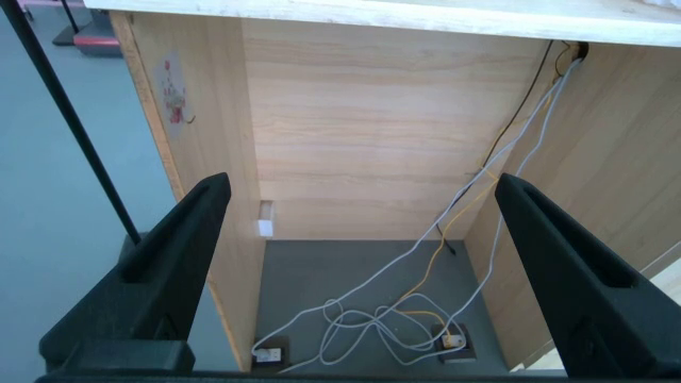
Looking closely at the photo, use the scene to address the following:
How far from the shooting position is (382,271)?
121.1cm

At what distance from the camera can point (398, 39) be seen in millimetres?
784

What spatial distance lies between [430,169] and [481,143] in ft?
0.513

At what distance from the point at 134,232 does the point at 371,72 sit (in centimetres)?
72.6

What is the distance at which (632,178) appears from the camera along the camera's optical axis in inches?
27.21

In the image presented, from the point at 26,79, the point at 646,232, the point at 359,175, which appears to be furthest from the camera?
the point at 26,79

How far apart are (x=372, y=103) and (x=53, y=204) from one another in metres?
1.121

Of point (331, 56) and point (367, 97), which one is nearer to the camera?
point (331, 56)

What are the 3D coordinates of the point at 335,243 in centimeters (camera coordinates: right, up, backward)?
(-2.4, -12.6, -126.1)

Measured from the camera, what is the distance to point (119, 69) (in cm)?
176.9

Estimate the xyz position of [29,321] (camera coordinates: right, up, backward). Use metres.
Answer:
(-0.850, -0.305, -0.996)

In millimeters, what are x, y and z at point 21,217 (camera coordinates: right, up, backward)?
(-1047, -28, -1188)

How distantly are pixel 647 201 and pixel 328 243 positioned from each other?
85.5 cm

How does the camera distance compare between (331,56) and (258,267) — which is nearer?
(331,56)

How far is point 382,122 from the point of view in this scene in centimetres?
93.5

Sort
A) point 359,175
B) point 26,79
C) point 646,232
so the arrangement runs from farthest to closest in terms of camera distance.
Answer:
1. point 26,79
2. point 359,175
3. point 646,232

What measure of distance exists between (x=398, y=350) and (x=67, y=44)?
7.059ft

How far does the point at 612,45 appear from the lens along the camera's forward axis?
0.731 metres

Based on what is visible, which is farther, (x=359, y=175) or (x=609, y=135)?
(x=359, y=175)

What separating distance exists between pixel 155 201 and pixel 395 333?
94.1cm

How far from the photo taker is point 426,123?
94.7 cm

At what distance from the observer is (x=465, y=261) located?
50.05 inches

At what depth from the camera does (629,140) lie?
69.4cm
